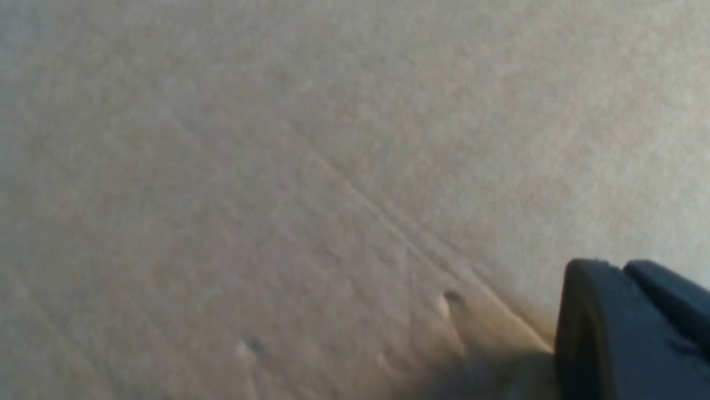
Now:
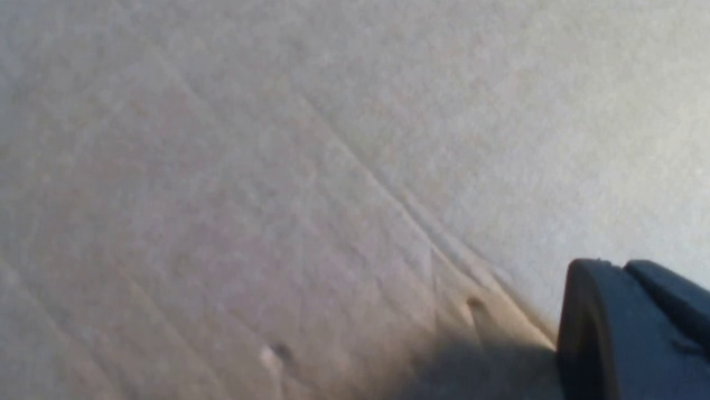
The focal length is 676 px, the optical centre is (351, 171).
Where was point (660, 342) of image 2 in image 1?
on the gripper
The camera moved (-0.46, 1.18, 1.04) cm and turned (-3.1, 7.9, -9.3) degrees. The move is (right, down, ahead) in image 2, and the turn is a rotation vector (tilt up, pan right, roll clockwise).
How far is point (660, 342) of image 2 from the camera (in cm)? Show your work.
Same point in image 1: it moves with the camera, so can't triangulate
Estimated depth ≈ 8.9 cm
